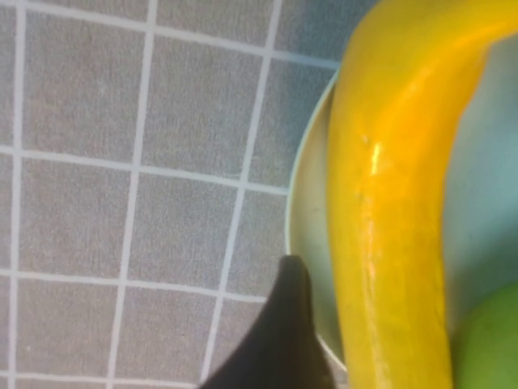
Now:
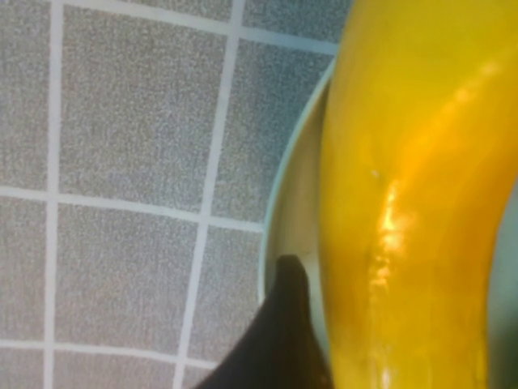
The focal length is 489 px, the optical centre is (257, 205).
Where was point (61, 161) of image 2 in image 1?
[144, 142]
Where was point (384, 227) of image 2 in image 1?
[371, 175]
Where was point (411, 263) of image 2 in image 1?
[387, 201]
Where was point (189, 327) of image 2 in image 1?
[227, 268]
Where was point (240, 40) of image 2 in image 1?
[272, 59]
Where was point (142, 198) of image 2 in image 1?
[198, 169]
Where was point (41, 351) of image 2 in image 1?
[116, 286]
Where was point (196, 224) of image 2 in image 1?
[236, 189]
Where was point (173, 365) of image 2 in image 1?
[214, 298]
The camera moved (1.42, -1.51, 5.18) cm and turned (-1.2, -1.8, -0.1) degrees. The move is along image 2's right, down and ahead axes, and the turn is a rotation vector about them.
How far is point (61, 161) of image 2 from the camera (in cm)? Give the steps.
Match in image 1: (144, 142)
Lens distortion: small
With the camera's turn undone = (144, 142) rotated by (1.2, 1.8, 0.1) degrees = (160, 132)
Shift in x = 160 - 61 = 99 px
Pixels from centre = 160 - 257 = -97 px
Depth = (focal length × move right - pixels from centre × move ahead) / shift = (489 × 1.42 - (-97) × 5.18) / 99 = (694.38 - (-502.46)) / 99 = 1196.84 / 99 = 12.1 cm
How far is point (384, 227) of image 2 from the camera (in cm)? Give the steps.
Match in image 1: (371, 175)
Lens distortion: small
With the camera's turn undone = (371, 175) rotated by (1.2, 1.8, 0.1) degrees = (388, 165)
Shift in y = 165 - 227 = -62 px
Pixels from centre = 165 - 205 = -40 px
Depth = (focal length × move down - pixels from centre × move ahead) / shift = (489 × (-1.51) - (-40) × 5.18) / (-62) = (-738.39 - (-207.2)) / (-62) = -531.19 / (-62) = 8.6 cm
